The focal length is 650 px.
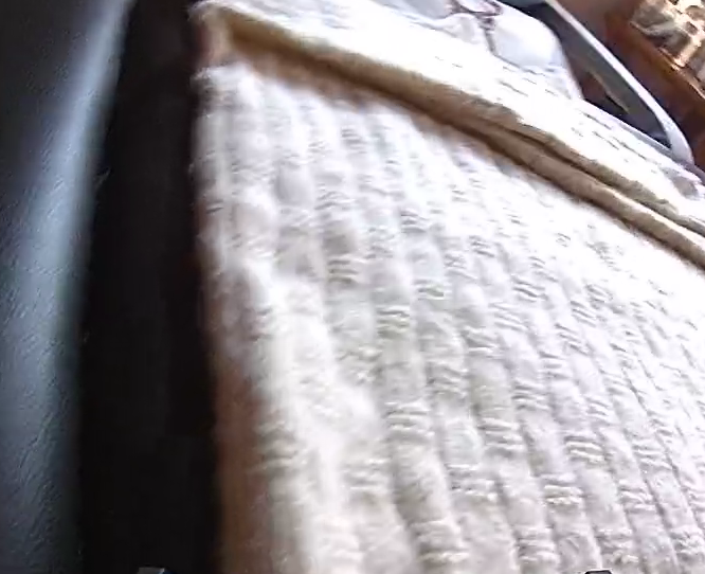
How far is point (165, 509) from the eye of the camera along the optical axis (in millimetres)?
158

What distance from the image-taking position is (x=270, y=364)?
0.547 ft

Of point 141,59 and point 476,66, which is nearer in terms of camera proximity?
point 141,59

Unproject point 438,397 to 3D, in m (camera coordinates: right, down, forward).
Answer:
(0.026, 0.033, 0.195)

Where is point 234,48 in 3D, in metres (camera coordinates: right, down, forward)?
(-0.055, -0.115, 0.292)

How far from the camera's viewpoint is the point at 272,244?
208 mm

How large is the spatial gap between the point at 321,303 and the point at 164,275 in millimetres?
54

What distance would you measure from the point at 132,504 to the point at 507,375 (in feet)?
0.426

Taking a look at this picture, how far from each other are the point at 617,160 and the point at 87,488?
16.04 inches

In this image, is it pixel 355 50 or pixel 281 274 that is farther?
pixel 355 50

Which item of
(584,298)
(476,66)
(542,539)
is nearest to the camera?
(542,539)

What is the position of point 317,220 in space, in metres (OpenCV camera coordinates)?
(-0.012, -0.023, 0.228)

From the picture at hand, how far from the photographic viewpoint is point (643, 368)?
269mm

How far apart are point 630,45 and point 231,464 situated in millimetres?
1560

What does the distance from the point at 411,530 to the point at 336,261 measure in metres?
0.095

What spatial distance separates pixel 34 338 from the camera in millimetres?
175

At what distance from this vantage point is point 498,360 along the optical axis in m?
0.220

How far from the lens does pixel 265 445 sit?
0.149 m

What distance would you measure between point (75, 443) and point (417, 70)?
26.6 cm

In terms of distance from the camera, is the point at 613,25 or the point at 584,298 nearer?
the point at 584,298

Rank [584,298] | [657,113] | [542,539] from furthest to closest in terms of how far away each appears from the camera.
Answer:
[657,113]
[584,298]
[542,539]

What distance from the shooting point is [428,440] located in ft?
0.591

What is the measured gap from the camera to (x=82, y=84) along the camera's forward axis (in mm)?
276
